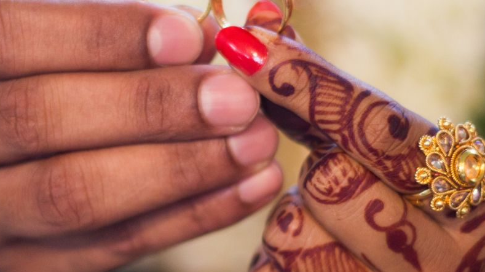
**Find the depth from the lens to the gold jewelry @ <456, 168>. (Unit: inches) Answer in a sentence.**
It's 8.7 inches away.

